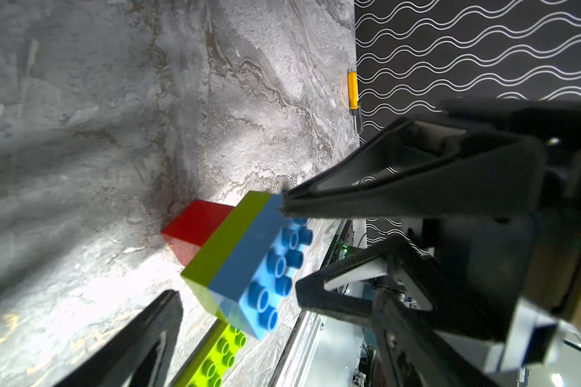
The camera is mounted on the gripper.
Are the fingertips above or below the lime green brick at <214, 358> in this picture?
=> Above.
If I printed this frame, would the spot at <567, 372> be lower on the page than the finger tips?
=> Yes.
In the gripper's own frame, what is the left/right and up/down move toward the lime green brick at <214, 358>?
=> Left by 4.9cm, then down by 11.0cm.
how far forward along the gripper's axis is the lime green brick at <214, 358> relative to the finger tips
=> Around 3.3cm.
